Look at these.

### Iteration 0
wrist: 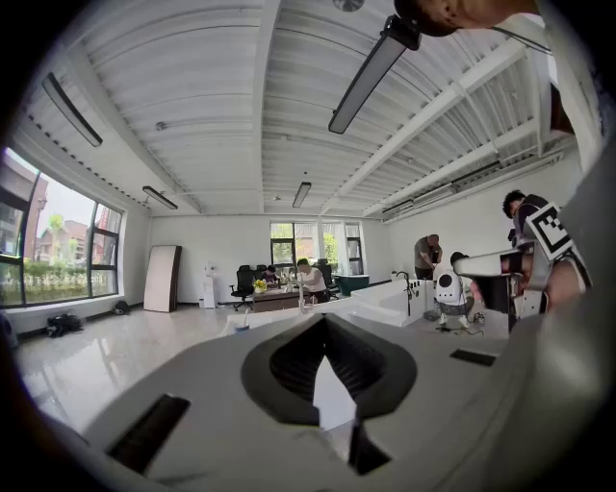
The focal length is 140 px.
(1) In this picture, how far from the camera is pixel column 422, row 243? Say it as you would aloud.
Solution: Two hundred seventy-seven centimetres
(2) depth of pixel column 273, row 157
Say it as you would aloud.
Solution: Two hundred two centimetres
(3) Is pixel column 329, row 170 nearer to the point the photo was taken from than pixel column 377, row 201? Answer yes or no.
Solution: Yes
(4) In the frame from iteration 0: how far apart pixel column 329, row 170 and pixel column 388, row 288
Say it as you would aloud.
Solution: Two hundred thirty-two centimetres
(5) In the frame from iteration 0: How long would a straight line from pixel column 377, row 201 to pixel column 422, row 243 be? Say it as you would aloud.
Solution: One hundred ninety-three centimetres

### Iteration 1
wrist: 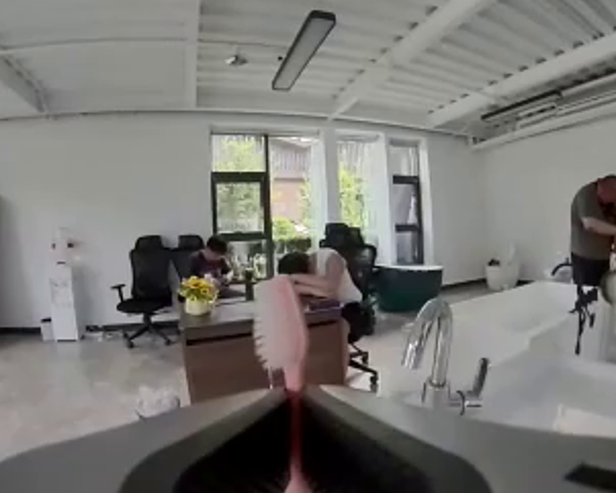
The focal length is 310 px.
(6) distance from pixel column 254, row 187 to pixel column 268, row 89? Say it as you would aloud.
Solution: One hundred seventeen centimetres
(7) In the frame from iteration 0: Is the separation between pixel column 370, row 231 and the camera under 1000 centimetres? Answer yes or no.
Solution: Yes
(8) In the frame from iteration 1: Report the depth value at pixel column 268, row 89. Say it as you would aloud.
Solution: Three hundred twenty-five centimetres
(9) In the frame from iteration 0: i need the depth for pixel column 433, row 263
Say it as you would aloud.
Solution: Two hundred fifty centimetres
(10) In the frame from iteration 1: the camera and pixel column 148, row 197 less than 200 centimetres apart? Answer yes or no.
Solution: No
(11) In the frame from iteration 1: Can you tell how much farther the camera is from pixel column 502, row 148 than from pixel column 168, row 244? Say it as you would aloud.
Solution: One hundred thirty-five centimetres
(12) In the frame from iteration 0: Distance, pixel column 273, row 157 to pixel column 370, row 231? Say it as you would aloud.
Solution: Four hundred seven centimetres
